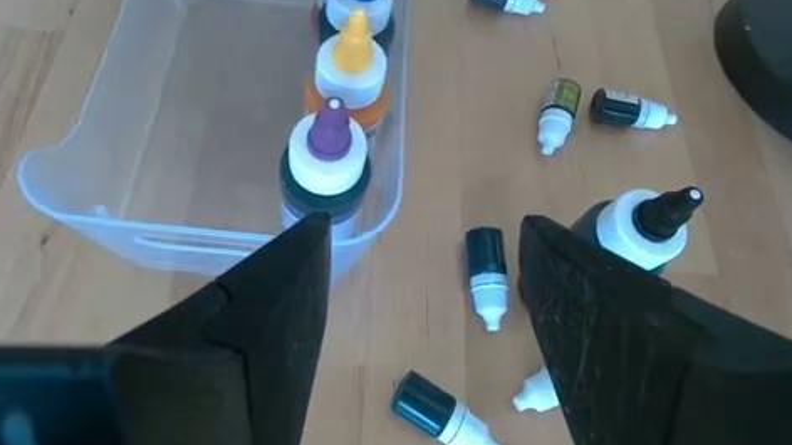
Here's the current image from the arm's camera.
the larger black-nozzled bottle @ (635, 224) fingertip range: 11.6 cm
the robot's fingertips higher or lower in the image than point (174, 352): Higher
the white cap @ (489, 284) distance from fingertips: 16.0 cm
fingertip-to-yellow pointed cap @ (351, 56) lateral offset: Left by 1.9 cm
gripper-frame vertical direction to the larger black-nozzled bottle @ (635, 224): Down
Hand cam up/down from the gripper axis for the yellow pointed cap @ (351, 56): Up
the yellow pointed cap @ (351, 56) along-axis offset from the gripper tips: 10.3 cm
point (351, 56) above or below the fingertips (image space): Above
